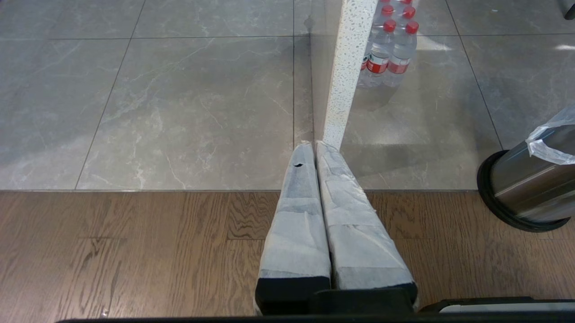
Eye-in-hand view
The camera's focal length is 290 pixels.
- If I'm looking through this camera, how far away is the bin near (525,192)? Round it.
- About 67 cm
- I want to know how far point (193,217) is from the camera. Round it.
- About 77 cm
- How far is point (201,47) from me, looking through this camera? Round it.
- About 107 cm
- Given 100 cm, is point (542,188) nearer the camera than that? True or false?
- True
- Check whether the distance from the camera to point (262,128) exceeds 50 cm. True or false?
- True
